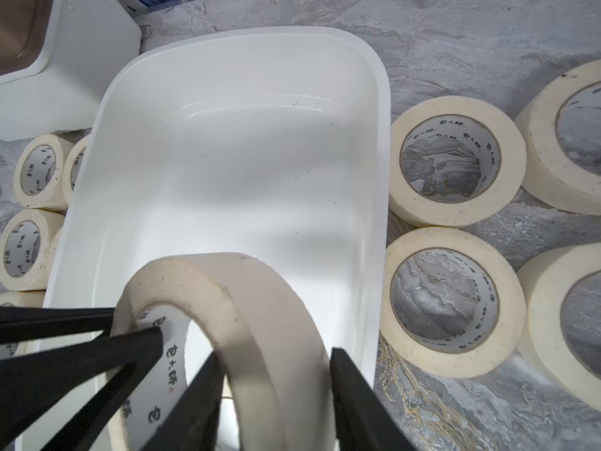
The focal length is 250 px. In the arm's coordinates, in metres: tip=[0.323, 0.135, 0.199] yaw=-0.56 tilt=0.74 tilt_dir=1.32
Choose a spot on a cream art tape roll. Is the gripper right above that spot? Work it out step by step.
Cream art tape roll: pixel (243, 296)
Spot straight below the gripper: (281, 364)
Error right in the image: about -0.006 m
Error up in the image: about 0.023 m
Image right, in the arm's axes = (cos(yaw), sin(yaw)) = (cos(-0.56), sin(-0.56)) = (0.847, -0.531)
Image up, in the arm's axes = (-sin(yaw), cos(yaw)) = (0.531, 0.847)
Move = error right * image right + error up * image up = -0.006 * (0.847, -0.531) + 0.023 * (0.531, 0.847) = (0.007, 0.023) m
Goal = tip + move = (0.323, 0.135) + (0.007, 0.023) = (0.330, 0.158) m
Distance to move = sqrt(0.007^2 + 0.023^2) = 0.024 m
Lined up (within 0.02 m)? 0.024 >= 0.02, so no
